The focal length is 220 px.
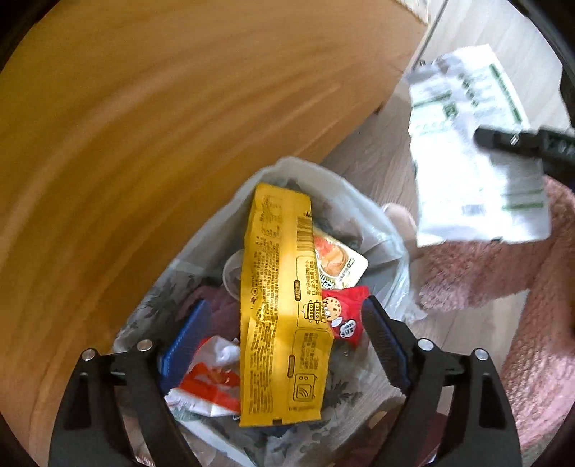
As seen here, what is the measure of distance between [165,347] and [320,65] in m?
0.174

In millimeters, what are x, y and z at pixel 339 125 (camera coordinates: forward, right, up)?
(238, 67, 141)

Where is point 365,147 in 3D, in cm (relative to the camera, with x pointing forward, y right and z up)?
(53.8, 22.2, 25.7)

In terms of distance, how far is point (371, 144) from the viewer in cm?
54.8

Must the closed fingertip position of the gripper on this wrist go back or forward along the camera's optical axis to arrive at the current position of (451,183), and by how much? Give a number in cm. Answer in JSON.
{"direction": "forward", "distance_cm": 2.1}

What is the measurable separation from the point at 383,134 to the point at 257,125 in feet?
2.052

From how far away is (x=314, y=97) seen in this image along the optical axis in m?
0.141

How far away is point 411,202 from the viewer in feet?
1.639

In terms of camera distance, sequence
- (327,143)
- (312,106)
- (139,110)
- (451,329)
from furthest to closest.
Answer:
1. (451,329)
2. (327,143)
3. (312,106)
4. (139,110)

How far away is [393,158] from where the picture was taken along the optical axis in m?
0.545

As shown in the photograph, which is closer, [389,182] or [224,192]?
[224,192]

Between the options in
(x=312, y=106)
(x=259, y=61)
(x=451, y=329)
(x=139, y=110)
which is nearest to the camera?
(x=139, y=110)

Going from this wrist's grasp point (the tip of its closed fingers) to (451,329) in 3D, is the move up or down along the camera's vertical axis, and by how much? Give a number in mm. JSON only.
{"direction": "down", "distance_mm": 179}

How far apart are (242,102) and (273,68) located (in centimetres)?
2.3

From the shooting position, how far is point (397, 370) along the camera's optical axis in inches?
2.52

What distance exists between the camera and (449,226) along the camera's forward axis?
14.9 cm

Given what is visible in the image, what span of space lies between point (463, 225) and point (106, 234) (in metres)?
0.232

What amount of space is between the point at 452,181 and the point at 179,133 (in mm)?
207

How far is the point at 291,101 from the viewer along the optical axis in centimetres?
12.0

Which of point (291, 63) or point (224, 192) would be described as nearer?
point (291, 63)

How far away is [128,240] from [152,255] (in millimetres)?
28

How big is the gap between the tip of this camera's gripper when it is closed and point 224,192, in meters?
0.076

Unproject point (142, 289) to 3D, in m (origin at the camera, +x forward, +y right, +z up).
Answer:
(0.116, -0.089, -0.030)

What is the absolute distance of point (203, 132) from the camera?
81 millimetres

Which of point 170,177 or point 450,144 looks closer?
point 170,177

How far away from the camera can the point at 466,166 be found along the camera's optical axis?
0.456ft

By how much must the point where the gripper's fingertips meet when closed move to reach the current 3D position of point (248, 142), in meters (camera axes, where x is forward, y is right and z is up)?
(-0.013, -0.020, 0.092)
